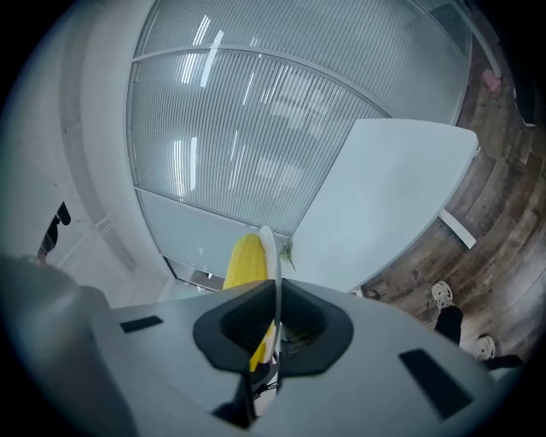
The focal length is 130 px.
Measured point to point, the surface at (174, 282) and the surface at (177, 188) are 232.5 centimetres apart.
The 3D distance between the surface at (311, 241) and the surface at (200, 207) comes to 91.8 centimetres.
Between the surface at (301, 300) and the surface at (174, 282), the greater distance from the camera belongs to the surface at (174, 282).
